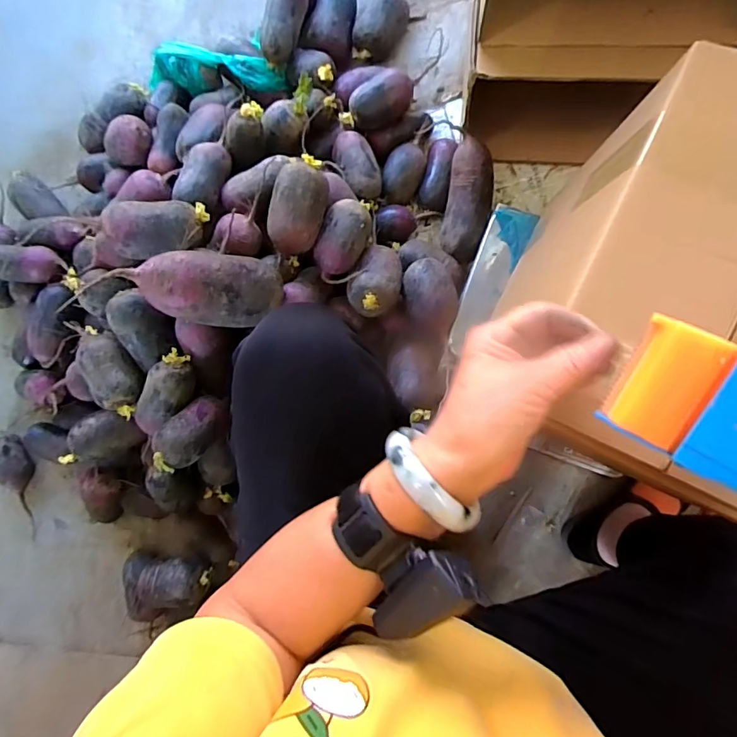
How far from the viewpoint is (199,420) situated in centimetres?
57.5

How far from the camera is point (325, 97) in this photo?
708 millimetres

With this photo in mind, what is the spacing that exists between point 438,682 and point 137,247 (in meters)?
0.534

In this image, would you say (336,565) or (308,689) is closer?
(308,689)

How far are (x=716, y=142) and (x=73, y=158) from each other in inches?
36.92

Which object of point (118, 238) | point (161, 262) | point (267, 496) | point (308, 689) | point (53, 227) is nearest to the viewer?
point (308, 689)

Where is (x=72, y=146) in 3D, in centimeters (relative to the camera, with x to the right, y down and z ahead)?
(-53.0, -39.8, 83.5)

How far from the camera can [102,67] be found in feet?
2.691

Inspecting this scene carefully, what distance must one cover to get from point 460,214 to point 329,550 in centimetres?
54.6

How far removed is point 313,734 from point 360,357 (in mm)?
260

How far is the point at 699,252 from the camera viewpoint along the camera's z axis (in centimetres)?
32.8

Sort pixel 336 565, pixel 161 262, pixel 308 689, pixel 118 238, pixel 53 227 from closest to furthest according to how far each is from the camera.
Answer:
pixel 308 689
pixel 336 565
pixel 161 262
pixel 118 238
pixel 53 227

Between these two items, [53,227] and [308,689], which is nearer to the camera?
[308,689]

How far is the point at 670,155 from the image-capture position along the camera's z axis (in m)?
0.337

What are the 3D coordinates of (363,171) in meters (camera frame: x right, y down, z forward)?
(-0.008, -0.288, 0.682)

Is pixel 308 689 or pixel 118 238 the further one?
pixel 118 238

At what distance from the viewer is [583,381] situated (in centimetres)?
26.0

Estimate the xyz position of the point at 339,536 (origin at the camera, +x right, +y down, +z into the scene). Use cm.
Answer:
(-1.8, 10.4, 29.0)

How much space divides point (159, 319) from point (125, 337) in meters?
0.046

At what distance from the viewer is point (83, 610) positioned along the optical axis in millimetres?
814

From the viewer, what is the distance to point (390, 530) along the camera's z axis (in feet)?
0.916

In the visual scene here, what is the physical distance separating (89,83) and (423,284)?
0.716m

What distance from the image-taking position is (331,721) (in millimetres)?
222
